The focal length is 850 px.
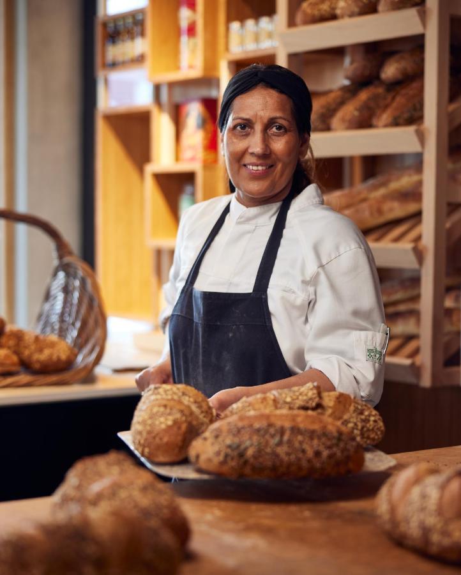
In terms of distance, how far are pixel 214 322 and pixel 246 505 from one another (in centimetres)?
69

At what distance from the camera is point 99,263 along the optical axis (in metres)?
4.49

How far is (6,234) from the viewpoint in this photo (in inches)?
201

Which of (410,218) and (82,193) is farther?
(82,193)

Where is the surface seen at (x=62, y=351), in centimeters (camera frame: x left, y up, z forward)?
(49, -19, 249)

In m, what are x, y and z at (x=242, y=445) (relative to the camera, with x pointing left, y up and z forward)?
(-0.01, -0.18, 1.00)

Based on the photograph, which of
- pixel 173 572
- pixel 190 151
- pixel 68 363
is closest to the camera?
pixel 173 572

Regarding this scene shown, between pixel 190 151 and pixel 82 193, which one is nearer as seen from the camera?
pixel 190 151

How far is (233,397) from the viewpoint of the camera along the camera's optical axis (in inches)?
51.6

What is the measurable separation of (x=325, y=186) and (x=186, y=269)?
122 centimetres

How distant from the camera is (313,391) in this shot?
1155 mm

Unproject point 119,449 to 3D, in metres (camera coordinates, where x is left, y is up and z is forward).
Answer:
(0.36, -0.53, 2.79)

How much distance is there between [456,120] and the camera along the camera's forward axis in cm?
236

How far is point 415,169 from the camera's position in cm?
248

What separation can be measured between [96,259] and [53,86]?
122 centimetres

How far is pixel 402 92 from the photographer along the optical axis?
95.4 inches

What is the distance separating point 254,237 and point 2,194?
3686 millimetres

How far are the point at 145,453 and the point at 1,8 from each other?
177 inches

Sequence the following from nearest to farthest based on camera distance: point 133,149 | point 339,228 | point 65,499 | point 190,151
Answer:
1. point 65,499
2. point 339,228
3. point 190,151
4. point 133,149

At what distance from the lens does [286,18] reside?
2.62 meters

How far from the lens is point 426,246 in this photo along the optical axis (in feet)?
7.63

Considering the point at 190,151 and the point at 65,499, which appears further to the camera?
the point at 190,151

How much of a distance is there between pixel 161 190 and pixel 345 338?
2566mm
